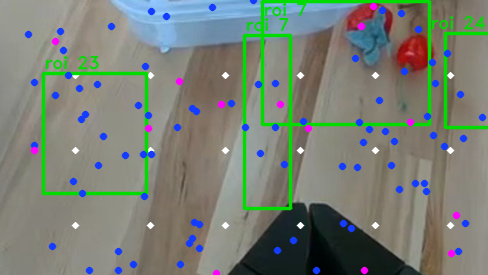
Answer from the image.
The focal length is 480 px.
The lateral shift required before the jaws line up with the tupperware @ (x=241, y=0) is 28 mm to the left.
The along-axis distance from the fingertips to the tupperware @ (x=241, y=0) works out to 174 mm.
